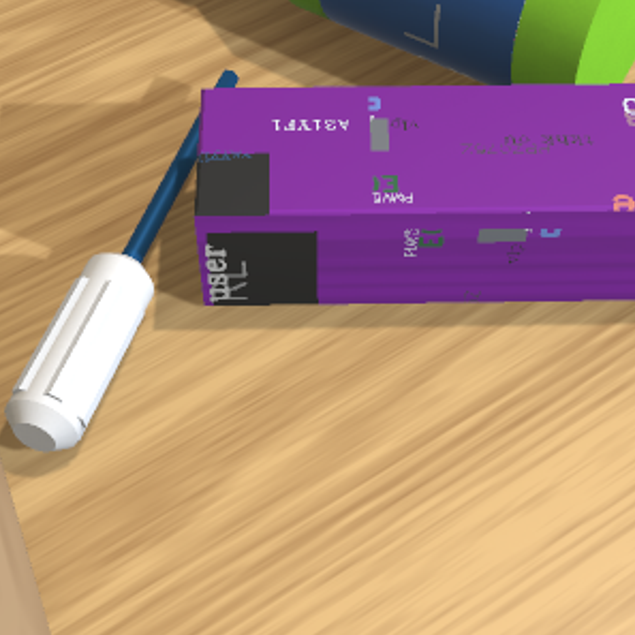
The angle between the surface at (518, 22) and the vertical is 18°.
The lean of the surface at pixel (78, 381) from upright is 38°.
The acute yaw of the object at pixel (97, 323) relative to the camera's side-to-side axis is 72°.
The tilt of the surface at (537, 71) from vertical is 6°.
